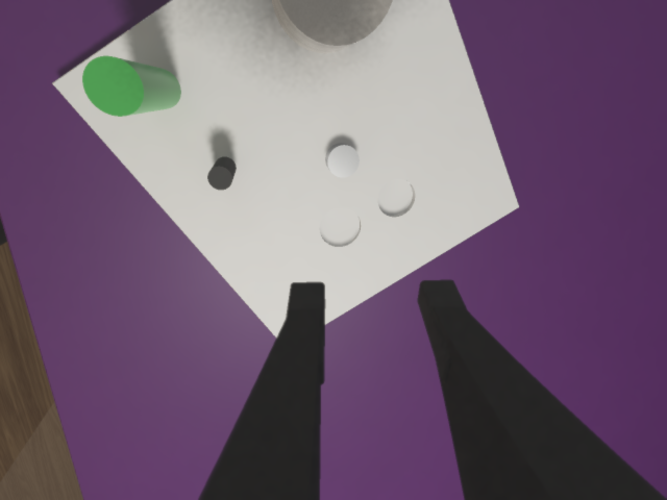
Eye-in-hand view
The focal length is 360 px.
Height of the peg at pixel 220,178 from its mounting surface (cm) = 2.9
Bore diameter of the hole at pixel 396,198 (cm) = 2.5
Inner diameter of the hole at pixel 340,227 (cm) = 2.7
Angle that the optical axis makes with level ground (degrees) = 64
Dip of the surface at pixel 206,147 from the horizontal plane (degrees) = 0
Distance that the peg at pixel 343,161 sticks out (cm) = 0.9
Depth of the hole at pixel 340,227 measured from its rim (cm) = 0.3
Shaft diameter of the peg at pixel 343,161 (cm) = 1.8
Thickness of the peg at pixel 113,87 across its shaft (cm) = 1.9
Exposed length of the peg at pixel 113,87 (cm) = 6.3
